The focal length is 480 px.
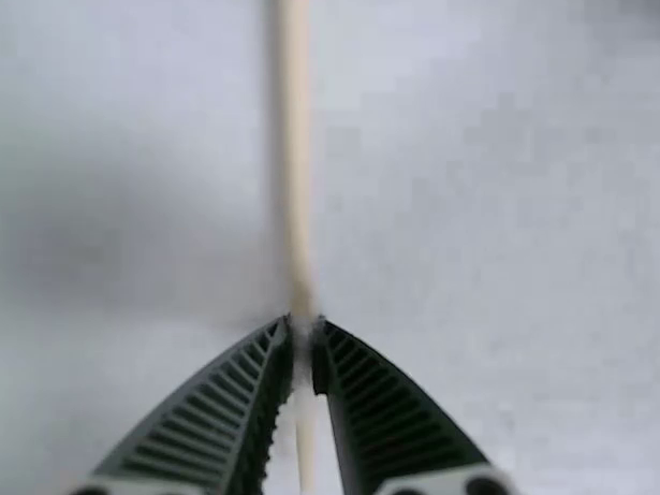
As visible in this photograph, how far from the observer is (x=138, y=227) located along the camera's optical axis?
0.471 ft

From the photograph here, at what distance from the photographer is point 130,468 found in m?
0.08

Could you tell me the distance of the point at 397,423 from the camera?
0.10m

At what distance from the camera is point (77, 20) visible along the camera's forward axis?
12.0 centimetres

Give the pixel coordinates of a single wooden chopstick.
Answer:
(295, 150)

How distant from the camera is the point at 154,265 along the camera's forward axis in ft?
0.49

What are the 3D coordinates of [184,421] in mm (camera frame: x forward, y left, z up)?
(93, 28, -33)

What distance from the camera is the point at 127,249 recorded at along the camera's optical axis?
147 mm

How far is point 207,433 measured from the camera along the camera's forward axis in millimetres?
92

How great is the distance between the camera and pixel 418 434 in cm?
9.3

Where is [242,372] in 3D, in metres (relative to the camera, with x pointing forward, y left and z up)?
(0.107, 0.019, -0.027)
